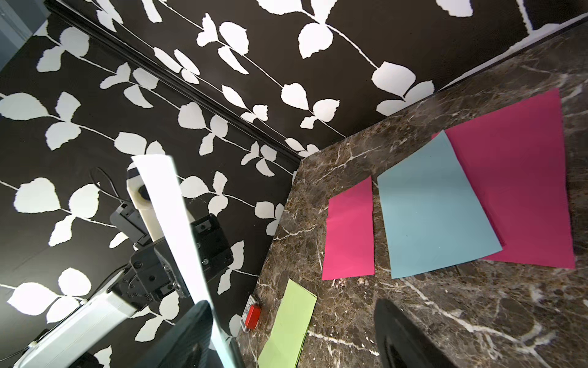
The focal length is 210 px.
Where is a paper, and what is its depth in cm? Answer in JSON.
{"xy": [439, 233], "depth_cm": 30.3}
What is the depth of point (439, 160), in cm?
35.1
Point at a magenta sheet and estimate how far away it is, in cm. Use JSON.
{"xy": [350, 219], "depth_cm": 48.1}
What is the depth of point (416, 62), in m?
0.41
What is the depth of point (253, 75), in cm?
60.7
